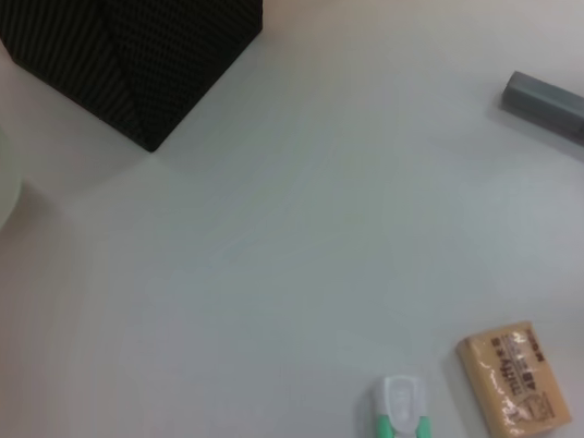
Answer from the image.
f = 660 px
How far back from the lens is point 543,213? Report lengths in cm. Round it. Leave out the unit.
24
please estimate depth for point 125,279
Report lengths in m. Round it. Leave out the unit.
0.22
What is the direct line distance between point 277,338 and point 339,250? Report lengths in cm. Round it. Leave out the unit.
4
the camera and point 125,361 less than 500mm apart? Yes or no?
Yes
